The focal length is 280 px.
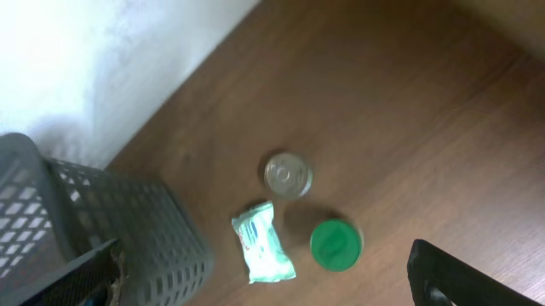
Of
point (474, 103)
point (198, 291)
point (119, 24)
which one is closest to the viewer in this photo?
point (474, 103)

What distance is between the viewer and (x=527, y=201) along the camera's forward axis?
14.18 inches

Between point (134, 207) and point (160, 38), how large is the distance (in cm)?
29.9

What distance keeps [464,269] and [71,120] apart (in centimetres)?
61.2

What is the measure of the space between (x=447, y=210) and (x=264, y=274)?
11.36 inches

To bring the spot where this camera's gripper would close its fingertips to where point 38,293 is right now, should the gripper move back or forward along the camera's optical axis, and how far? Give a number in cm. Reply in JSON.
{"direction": "back", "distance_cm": 3.4}

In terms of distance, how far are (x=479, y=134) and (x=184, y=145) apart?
1.684ft

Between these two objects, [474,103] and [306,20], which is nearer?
[474,103]

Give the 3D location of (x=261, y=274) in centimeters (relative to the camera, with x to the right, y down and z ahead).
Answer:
(-1.3, 19.5, 43.8)

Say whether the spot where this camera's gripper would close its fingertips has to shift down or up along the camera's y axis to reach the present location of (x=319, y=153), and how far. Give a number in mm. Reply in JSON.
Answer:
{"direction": "up", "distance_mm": 32}

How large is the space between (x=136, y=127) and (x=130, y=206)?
0.870 feet

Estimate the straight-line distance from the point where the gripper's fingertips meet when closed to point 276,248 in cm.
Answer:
37.6

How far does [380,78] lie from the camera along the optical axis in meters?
0.45

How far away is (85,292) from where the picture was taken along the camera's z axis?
2.91 inches

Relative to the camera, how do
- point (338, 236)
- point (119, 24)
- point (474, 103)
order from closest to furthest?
point (338, 236) < point (474, 103) < point (119, 24)

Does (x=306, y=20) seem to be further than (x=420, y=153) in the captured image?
Yes

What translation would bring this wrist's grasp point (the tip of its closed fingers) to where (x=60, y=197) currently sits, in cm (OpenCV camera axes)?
(-23.3, 1.6, 21.0)

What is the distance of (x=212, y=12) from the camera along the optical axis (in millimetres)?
518

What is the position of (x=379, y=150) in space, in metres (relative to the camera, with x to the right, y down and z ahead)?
(0.173, -0.002, 0.437)

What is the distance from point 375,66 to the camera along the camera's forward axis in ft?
1.50

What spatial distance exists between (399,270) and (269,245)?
19.6 centimetres

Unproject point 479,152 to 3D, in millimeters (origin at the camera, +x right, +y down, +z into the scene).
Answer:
(297, 1, 387)

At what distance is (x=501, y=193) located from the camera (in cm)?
37.1

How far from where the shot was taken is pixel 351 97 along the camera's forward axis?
0.47 m

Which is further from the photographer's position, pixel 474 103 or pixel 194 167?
pixel 194 167

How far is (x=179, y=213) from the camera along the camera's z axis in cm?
50.6

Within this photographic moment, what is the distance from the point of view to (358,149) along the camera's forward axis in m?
0.45
